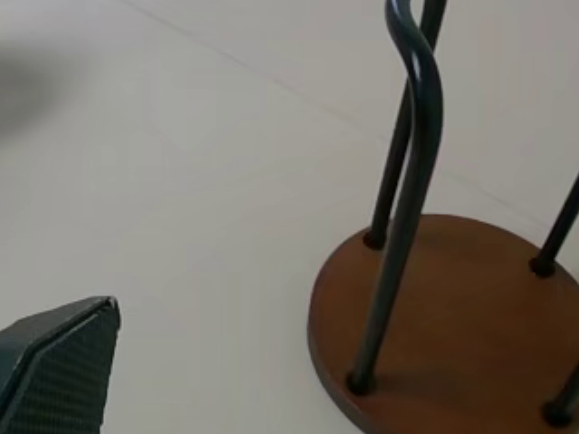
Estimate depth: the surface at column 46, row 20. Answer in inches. Along the camera's viewing axis, the surface at column 46, row 20 is 15.0 in out.
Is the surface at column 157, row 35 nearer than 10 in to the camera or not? No.
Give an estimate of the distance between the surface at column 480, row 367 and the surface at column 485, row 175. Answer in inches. The Euclidean distance from the surface at column 480, row 367 to the surface at column 485, row 175 measures 4.3 in.
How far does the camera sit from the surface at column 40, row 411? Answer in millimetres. In camera coordinates, the surface at column 40, row 411 has a depth of 73 mm.
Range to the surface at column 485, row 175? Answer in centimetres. Seen from the camera, the surface at column 485, row 175 lies at a depth of 31.8 cm.
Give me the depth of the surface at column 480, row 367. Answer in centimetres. Relative to the camera, the surface at column 480, row 367 sits at a depth of 23.7 cm.
